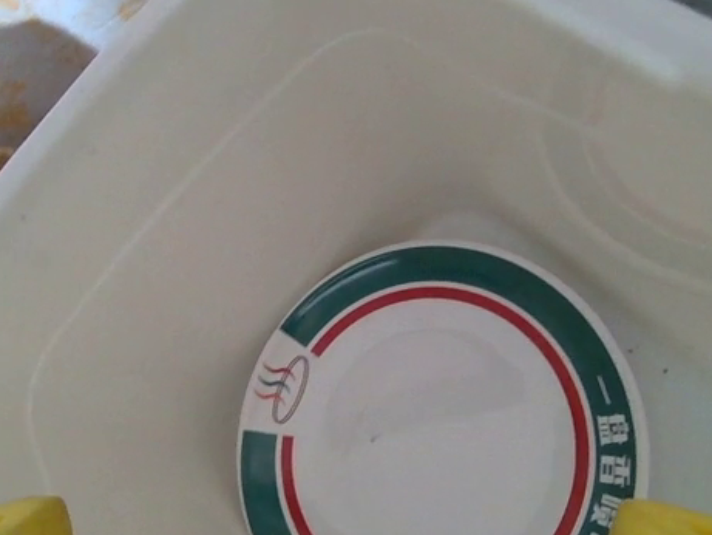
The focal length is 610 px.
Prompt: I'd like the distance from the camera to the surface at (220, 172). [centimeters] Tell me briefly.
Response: Along the camera's viewing axis, the surface at (220, 172) is 22.8 cm out.

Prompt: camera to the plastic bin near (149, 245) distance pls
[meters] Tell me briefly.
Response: The camera is separated from the plastic bin near (149, 245) by 0.227 m.

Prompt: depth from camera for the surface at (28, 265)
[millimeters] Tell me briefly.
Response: The distance between the lens and the surface at (28, 265) is 200 mm.

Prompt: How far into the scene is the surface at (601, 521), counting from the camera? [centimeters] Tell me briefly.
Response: Seen from the camera, the surface at (601, 521) lies at a depth of 22.7 cm.

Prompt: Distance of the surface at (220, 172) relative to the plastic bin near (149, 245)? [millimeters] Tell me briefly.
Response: The distance of the plastic bin near (149, 245) from the surface at (220, 172) is about 38 mm.

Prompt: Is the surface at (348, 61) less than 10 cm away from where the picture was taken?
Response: Nope

